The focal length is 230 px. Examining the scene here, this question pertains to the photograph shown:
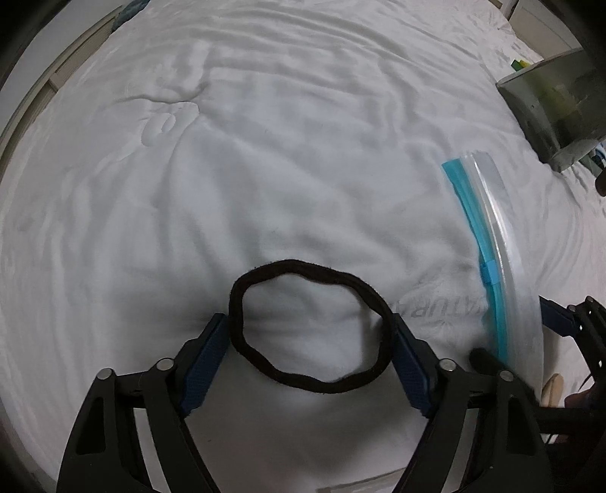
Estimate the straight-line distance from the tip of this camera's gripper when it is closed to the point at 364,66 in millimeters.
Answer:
185

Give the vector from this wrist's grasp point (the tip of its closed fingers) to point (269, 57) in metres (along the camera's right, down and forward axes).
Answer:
(-0.027, -0.189, 0.001)

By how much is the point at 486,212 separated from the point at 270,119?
0.452 ft

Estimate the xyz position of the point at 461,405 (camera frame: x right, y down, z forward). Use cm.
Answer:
(4.7, 4.5, 4.8)

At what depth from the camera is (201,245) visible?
10.2cm

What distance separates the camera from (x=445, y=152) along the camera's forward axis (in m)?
0.116

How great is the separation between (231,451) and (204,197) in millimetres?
131

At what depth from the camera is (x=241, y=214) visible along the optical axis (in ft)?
0.347

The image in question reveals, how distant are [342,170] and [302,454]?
14.6cm

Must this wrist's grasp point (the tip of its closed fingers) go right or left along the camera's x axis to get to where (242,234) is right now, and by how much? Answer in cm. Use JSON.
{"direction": "left", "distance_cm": 2.8}

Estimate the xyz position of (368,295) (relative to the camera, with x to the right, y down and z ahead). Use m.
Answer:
(0.028, 0.018, 0.099)

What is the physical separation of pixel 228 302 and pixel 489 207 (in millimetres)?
152

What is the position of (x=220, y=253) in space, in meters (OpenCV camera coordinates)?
(-0.038, -0.001, 0.102)

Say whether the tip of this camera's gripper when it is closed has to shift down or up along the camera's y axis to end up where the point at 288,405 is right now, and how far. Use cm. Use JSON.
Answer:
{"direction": "down", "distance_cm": 3.4}

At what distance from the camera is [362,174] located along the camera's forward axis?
0.367 ft

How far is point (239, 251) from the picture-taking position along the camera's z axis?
102mm

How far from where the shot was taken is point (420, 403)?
63 mm

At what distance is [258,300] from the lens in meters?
0.100

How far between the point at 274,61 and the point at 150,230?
0.485 feet

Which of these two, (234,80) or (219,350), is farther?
(234,80)

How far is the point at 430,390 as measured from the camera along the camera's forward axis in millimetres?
60

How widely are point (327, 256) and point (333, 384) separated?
0.058 meters

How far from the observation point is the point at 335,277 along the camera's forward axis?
101 millimetres
